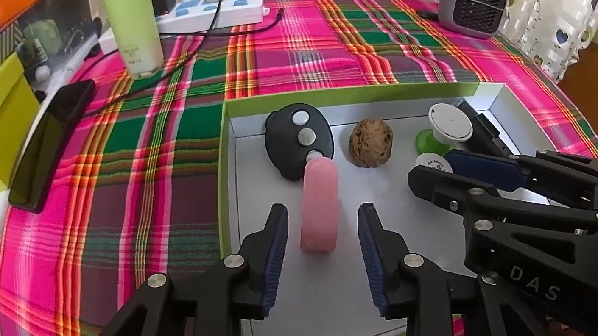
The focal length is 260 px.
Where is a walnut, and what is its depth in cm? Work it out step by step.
Position in the image: (371, 142)
Opposite edges: (370, 118), (370, 167)
Apparent span = 167 - 118 = 49 px
Physical span ≈ 3.0 cm
Depth = focal length · physical span / apparent span = 260 · 3.0 / 49 = 15.9 cm
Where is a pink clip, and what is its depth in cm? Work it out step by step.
Position in the image: (319, 204)
Opposite edges: (319, 253), (322, 157)
Apparent span = √((322 - 319)² + (253 - 157)²) = 96 px
Physical span ≈ 4.9 cm
Depth = focal length · physical span / apparent span = 260 · 4.9 / 96 = 13.3 cm
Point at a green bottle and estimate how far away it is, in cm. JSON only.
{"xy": [132, 18], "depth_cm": 17.5}
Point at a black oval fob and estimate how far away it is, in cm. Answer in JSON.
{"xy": [298, 140], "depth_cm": 15.0}
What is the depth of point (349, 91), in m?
0.169
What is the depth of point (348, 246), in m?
0.135
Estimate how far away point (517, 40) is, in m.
0.548
